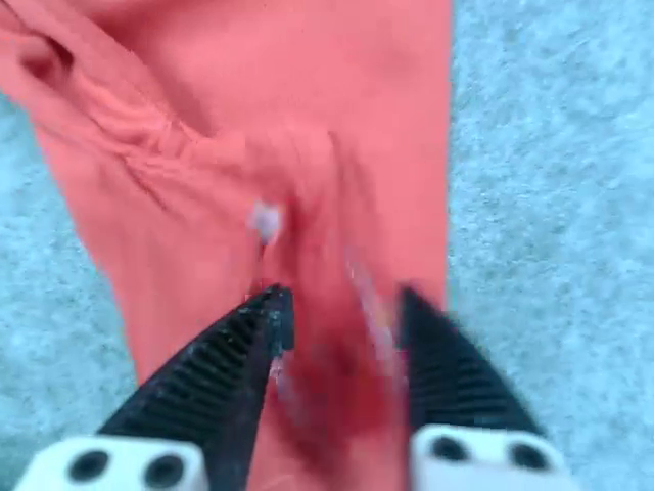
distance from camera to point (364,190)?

approximately 140 millimeters

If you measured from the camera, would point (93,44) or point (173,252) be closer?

point (93,44)

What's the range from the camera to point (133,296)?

approximately 153 millimeters

